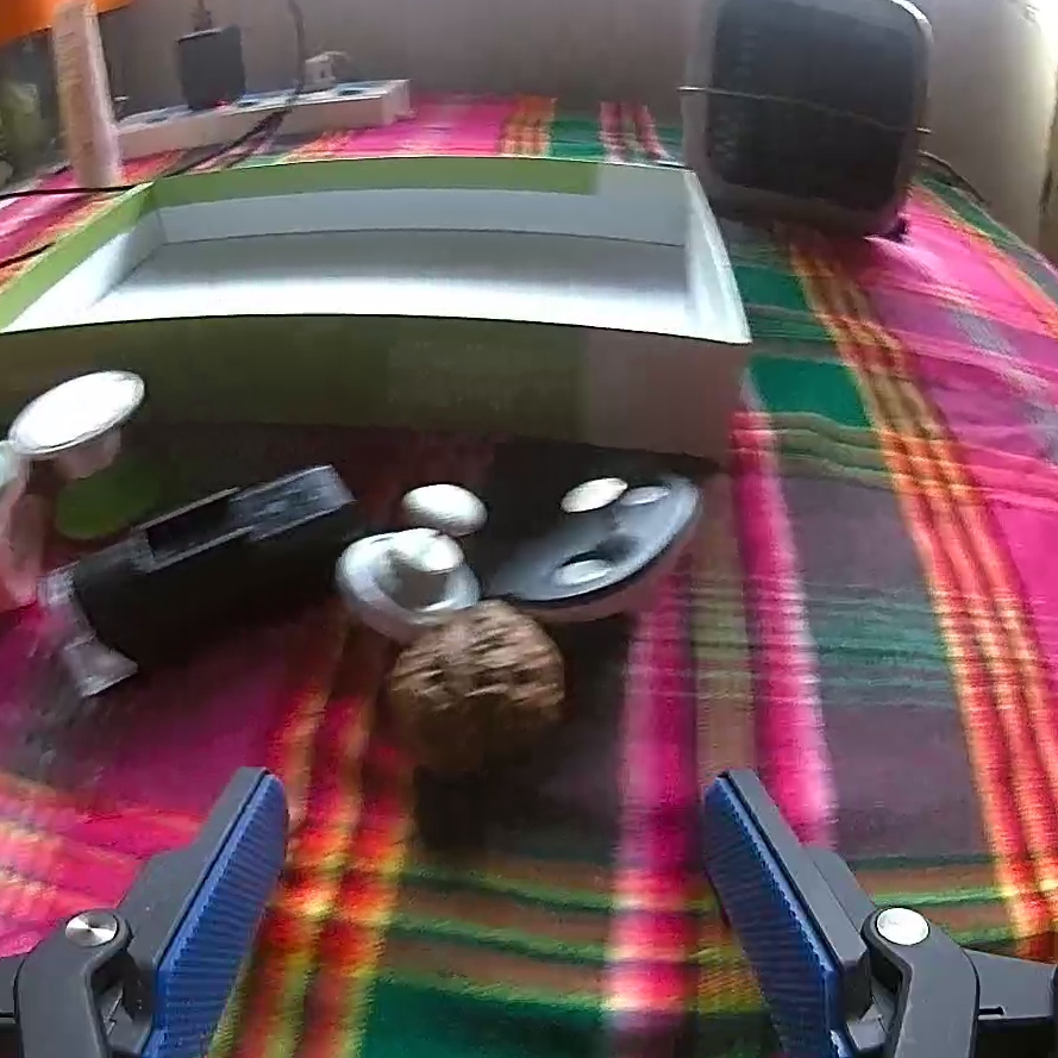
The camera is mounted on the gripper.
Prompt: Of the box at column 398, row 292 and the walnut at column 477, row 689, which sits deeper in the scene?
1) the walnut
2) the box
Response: 2)

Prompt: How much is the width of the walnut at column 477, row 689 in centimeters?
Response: 3 centimetres

